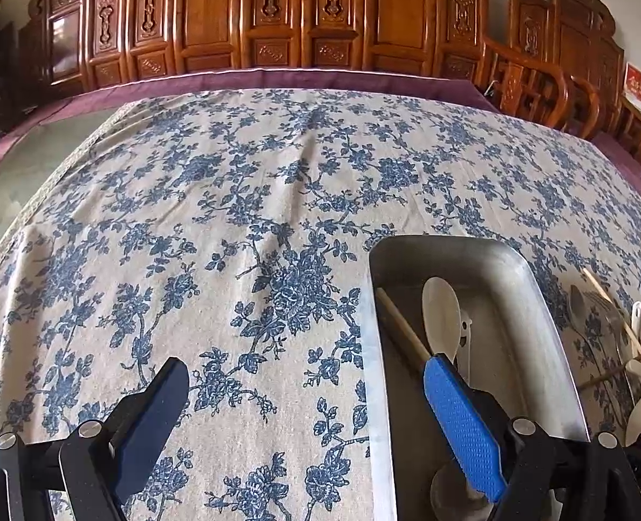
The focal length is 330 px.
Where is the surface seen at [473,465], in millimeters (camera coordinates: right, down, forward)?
(42, 55, 70)

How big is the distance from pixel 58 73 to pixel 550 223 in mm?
1808

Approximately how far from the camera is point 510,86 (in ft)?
2.701

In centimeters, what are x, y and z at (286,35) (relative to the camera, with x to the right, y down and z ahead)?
(-11.4, -80.8, 98.8)

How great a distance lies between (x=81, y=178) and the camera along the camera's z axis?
0.356 m

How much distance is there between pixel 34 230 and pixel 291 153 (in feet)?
1.072

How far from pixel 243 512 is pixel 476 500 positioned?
0.133 meters

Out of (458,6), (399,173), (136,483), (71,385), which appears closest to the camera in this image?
(136,483)

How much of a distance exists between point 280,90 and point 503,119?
0.441 metres

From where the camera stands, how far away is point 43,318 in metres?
0.213

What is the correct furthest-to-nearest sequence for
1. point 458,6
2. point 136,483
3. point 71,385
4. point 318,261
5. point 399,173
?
point 458,6
point 399,173
point 318,261
point 71,385
point 136,483

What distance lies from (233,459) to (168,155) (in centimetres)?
36.8

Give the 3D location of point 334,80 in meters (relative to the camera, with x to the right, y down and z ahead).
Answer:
(0.049, -0.564, 0.933)

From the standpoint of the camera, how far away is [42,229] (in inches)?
11.09

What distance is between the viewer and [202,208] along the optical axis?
0.312m

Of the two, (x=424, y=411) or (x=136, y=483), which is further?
(x=424, y=411)

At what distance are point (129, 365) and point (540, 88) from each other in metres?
1.070

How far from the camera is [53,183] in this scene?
352 millimetres

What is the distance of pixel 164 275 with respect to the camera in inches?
9.98

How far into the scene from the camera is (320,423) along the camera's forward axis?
0.601 feet

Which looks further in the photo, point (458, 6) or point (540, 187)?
point (458, 6)

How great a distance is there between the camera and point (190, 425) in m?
0.175

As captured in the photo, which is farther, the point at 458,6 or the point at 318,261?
the point at 458,6
